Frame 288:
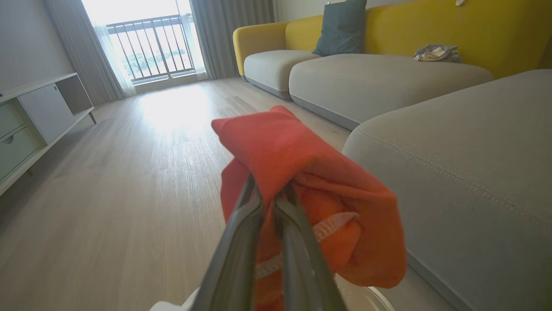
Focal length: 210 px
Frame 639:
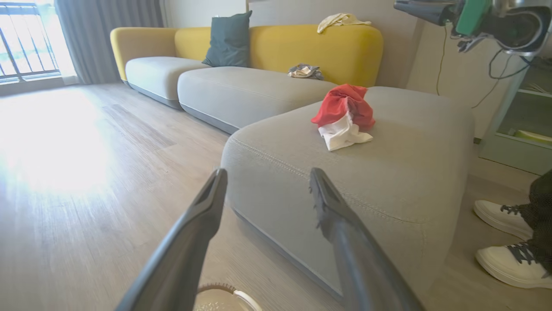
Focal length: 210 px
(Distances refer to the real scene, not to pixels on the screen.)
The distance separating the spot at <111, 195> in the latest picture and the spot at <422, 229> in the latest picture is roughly 3 ft.
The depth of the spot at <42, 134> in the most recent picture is 4 ft.
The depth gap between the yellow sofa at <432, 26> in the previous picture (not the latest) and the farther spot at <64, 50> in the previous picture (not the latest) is 4 ft.
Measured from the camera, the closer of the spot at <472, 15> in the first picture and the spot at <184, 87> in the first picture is the spot at <472, 15> in the first picture.
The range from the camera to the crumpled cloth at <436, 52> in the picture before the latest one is 3 ft.
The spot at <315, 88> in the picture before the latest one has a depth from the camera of 4 ft.
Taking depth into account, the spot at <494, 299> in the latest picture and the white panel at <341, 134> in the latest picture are 2 ft apart.
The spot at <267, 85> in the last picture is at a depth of 3 ft.
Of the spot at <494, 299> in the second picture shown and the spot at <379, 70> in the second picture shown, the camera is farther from the spot at <379, 70> in the second picture shown.
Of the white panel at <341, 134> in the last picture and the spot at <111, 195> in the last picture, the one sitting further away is the spot at <111, 195> in the last picture.
